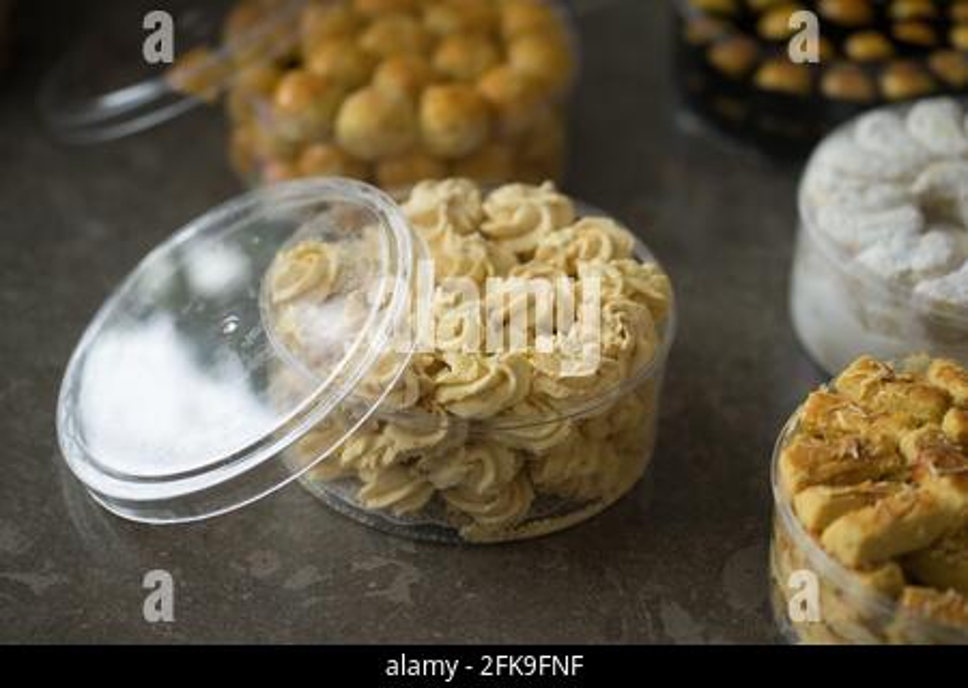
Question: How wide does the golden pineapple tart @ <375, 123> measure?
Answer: Roughly 2.8 centimeters.

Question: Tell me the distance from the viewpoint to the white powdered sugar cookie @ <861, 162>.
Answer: Roughly 72.1 centimeters.

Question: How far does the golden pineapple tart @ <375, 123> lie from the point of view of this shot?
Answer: Roughly 74.2 centimeters.

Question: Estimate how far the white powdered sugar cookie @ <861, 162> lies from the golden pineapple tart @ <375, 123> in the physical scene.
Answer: Roughly 17.1 centimeters.

